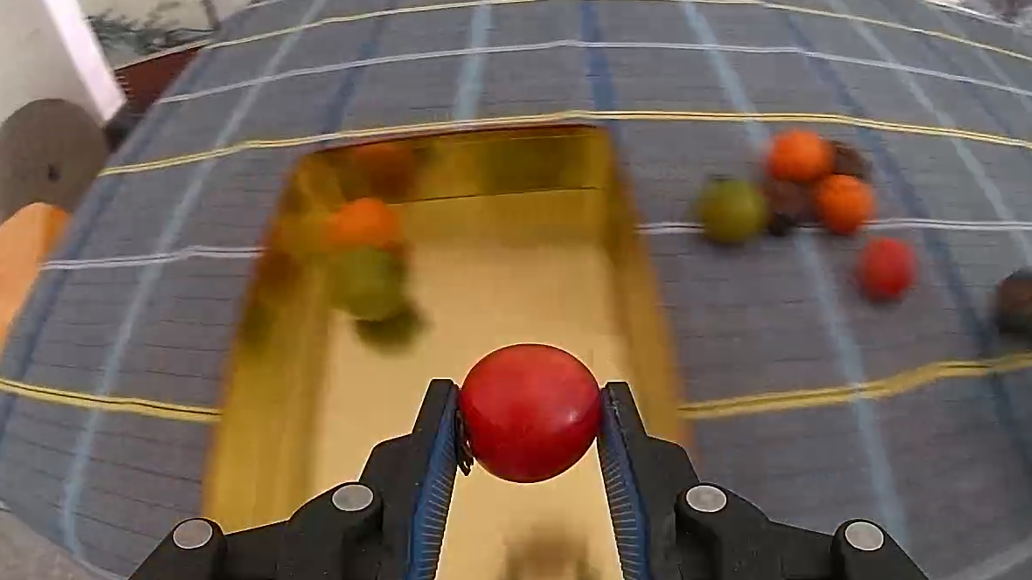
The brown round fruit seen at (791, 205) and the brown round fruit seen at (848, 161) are 6.6 cm apart.
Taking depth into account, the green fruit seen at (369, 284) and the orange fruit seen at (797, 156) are 24.7 cm apart.
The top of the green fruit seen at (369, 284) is 3.3 cm above the work surface.
